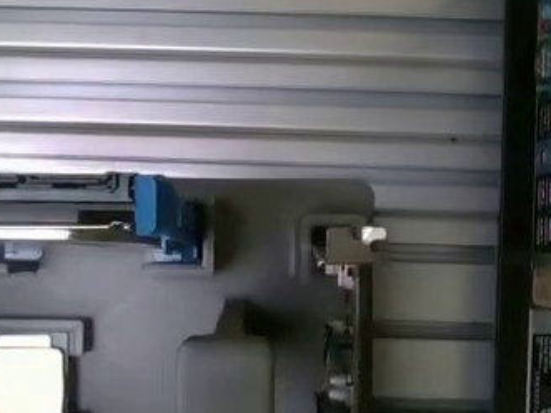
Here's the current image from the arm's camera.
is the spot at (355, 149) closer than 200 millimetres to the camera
no
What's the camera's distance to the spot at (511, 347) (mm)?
About 325 millimetres.
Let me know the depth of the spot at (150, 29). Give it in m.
The camera is 0.345 metres from the spot at (150, 29).
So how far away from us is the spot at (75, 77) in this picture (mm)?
I'd estimate 342 millimetres.
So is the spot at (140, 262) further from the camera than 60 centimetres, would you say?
no
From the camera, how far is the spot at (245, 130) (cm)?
Looks like 34.4 centimetres.
